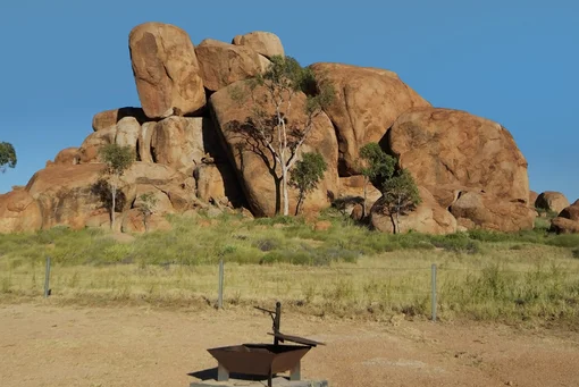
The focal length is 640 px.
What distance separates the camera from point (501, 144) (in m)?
46.7

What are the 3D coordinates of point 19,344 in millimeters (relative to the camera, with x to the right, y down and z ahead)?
(-5427, 3039, 12784)

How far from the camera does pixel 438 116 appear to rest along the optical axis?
47.5 m

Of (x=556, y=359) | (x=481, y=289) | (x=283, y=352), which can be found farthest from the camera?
(x=481, y=289)

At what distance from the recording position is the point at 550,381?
32.7 feet

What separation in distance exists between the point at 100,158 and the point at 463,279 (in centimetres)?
3558

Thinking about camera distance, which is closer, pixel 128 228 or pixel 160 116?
pixel 128 228

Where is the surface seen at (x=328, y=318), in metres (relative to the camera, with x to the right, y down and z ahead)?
(0.97, 3.08, 15.84)

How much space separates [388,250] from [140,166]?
22.5 m

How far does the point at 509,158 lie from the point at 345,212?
12.5 metres

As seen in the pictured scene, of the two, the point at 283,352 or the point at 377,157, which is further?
the point at 377,157

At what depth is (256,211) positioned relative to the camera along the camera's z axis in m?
45.0

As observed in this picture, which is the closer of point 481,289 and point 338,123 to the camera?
point 481,289

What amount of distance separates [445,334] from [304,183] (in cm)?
2974

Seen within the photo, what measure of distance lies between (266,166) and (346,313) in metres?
29.3

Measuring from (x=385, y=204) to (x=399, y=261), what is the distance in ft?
38.4

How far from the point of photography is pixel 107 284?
2131cm

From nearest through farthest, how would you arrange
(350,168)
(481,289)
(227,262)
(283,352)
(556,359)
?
(283,352) → (556,359) → (481,289) → (227,262) → (350,168)

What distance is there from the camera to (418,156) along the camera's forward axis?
46.4 meters

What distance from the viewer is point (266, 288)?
64.9 ft

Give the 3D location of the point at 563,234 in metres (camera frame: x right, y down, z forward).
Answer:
(14.99, 2.24, 35.37)

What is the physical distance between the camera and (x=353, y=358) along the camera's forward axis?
11741 mm

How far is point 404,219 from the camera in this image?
1497 inches
